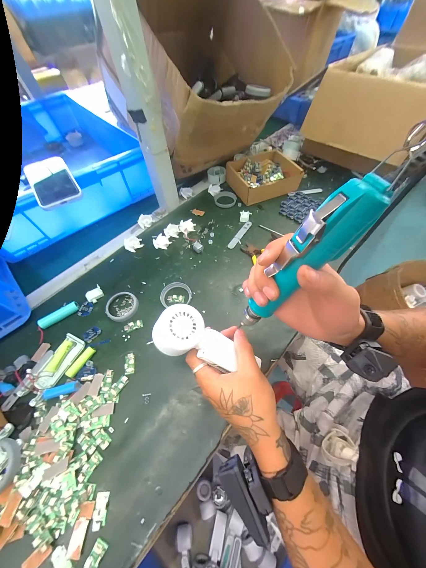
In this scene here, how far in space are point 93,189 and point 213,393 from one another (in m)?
0.498

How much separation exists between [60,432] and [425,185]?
2.897 m

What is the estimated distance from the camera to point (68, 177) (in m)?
0.388

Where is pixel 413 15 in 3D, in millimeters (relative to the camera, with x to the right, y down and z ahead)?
(859, -1153, 862)

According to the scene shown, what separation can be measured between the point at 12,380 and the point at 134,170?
47.6 centimetres

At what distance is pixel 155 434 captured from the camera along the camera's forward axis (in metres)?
0.284

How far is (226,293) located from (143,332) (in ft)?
0.560

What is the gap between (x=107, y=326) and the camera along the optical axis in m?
0.369

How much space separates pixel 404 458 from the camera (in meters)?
0.281

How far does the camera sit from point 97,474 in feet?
0.867

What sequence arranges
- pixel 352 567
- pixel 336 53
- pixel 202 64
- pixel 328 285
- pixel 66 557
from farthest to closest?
pixel 336 53
pixel 202 64
pixel 66 557
pixel 352 567
pixel 328 285

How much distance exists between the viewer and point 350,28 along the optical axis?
113.0cm

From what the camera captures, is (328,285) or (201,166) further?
(201,166)

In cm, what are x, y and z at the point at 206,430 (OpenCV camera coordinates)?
(-1.0, 20.6, 28.2)

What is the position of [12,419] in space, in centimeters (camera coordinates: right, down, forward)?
(-29.6, 20.0, 29.7)

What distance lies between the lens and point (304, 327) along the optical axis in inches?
10.02

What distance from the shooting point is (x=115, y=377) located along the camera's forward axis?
0.322 meters

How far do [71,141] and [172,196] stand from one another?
0.574 metres

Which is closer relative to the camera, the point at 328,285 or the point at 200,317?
the point at 328,285

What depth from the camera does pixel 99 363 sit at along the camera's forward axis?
33.6 cm

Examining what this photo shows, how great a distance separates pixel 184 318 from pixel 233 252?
0.244 meters

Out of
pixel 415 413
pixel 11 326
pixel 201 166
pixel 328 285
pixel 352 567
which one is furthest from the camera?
pixel 201 166

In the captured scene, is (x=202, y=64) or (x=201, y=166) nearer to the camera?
(x=201, y=166)
